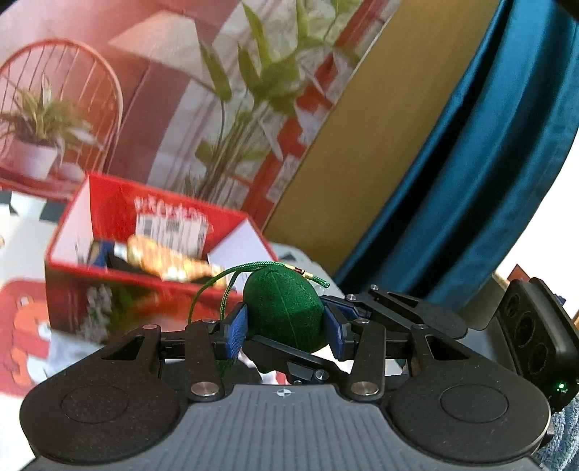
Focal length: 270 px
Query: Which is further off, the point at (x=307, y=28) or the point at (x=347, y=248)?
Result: the point at (x=347, y=248)
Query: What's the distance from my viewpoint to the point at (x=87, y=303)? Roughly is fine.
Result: about 202 mm
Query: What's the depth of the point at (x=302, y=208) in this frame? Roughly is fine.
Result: about 834 mm
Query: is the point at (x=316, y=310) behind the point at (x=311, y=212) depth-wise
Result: nope
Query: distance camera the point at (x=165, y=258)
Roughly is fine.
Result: about 361 mm
